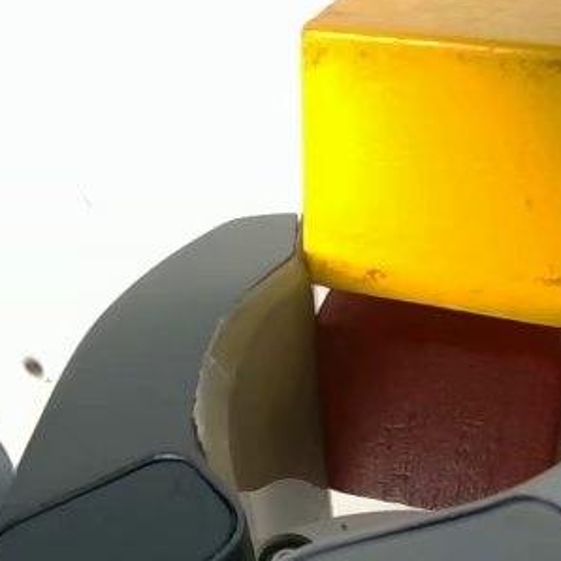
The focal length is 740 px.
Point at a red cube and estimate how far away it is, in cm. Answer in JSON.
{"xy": [441, 396], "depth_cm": 11.4}
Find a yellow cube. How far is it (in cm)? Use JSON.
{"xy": [464, 142], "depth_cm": 9.4}
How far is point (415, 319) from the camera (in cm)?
11.2
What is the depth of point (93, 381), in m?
0.09
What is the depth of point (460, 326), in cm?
11.0
